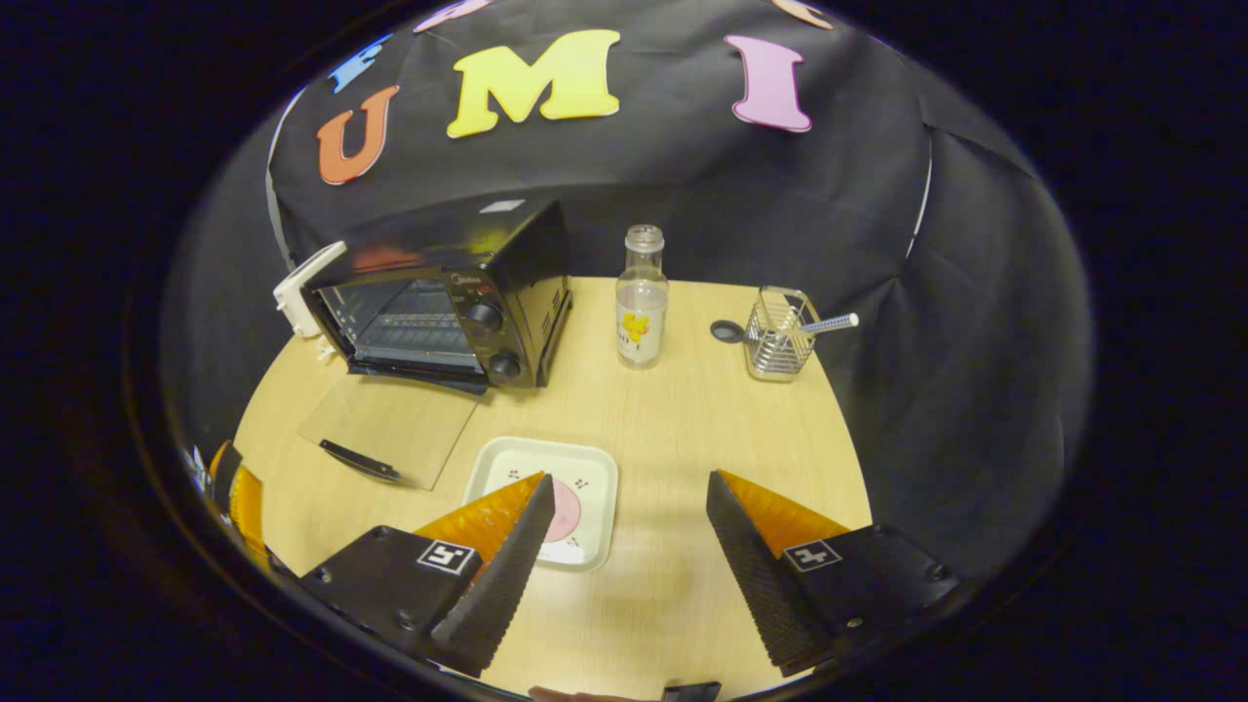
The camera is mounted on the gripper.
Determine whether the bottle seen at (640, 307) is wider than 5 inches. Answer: No.
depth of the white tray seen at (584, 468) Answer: 12.0 inches.
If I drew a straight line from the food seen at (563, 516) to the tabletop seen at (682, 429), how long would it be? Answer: 6.6 inches.
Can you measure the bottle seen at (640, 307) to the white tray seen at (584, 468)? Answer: 8.1 inches.
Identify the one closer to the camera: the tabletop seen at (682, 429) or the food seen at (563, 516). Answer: The food.
